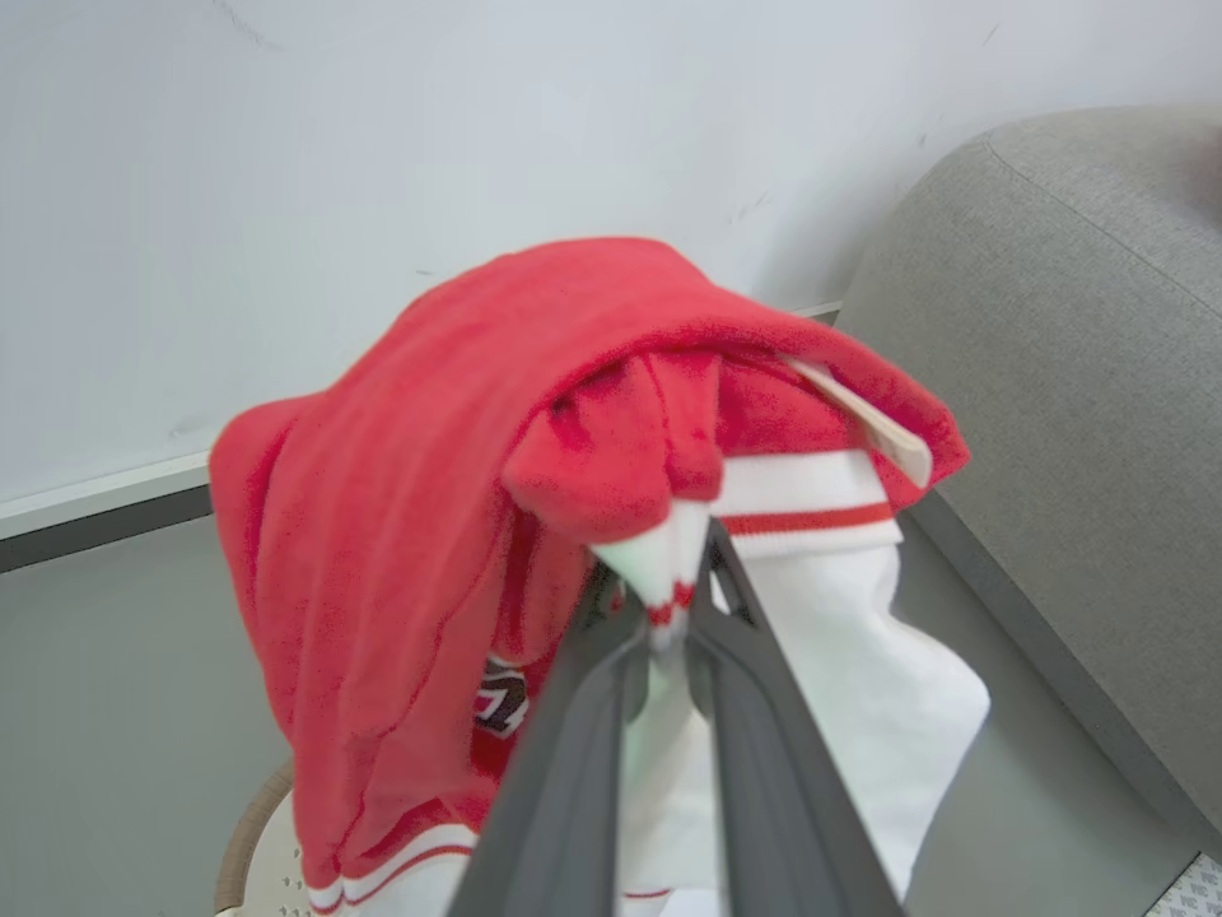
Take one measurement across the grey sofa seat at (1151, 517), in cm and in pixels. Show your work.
True span ≈ 52.3 cm
Edge pixels: (1151, 107), (1151, 805)
Span in pixels = 805 − 107 = 698 px
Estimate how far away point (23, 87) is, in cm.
28.7
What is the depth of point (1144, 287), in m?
0.368
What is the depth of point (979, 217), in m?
0.439
